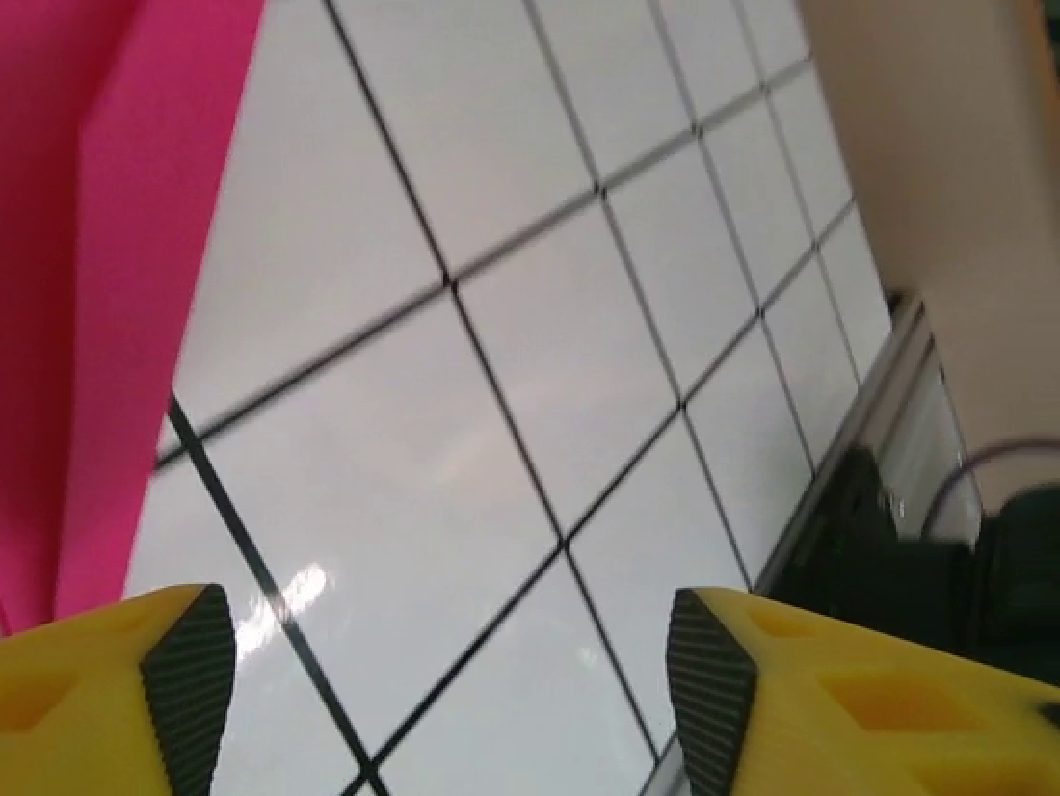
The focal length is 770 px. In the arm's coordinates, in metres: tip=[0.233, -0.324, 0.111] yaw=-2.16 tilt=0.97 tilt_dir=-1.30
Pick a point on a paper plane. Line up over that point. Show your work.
Paper plane: pixel (76, 245)
Where the gripper would land: (136, 573)
Error right in the image ≈ -0.021 m
Error up in the image ≈ 0.066 m
Image right, in the arm's axes = (cos(yaw), sin(yaw)) = (cos(-2.16), sin(-2.16)) = (-0.556, -0.831)
Image up, in the arm's axes = (-sin(yaw), cos(yaw)) = (0.831, -0.556)
Move = error right · image right + error up · image up = -0.021 · (-0.556, -0.831) + 0.066 · (0.831, -0.556) = (0.067, -0.019) m
New position = tip + move = (0.233, -0.324) + (0.067, -0.019) = (0.300, -0.343) m
Length of the move = √(0.067² + (-0.019)²) = 0.070 m
Lined up already (within 0.02 m)? 0.070 ≥ 0.02, so no
